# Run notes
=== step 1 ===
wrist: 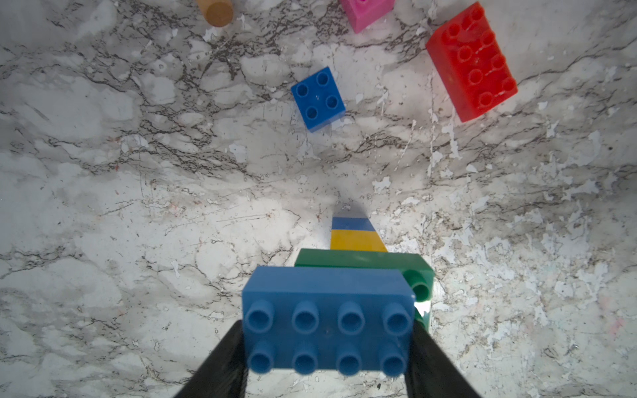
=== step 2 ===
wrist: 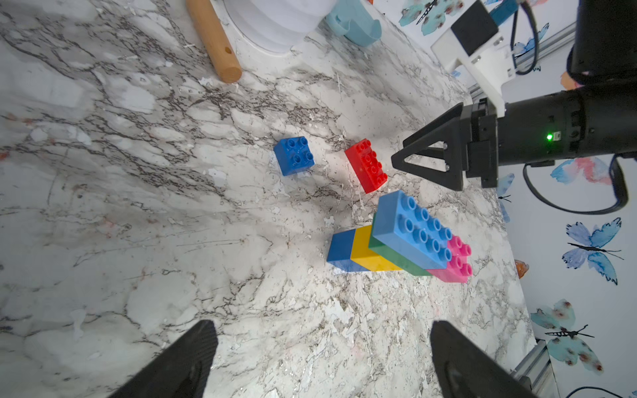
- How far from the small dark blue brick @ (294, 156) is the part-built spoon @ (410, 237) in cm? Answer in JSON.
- {"answer_cm": 13.2}
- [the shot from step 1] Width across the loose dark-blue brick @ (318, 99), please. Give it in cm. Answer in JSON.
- {"answer_cm": 3.1}
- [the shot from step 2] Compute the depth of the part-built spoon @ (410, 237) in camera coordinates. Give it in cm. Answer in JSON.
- {"answer_cm": 15.3}
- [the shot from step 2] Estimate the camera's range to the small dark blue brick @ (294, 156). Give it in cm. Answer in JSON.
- {"answer_cm": 22.5}
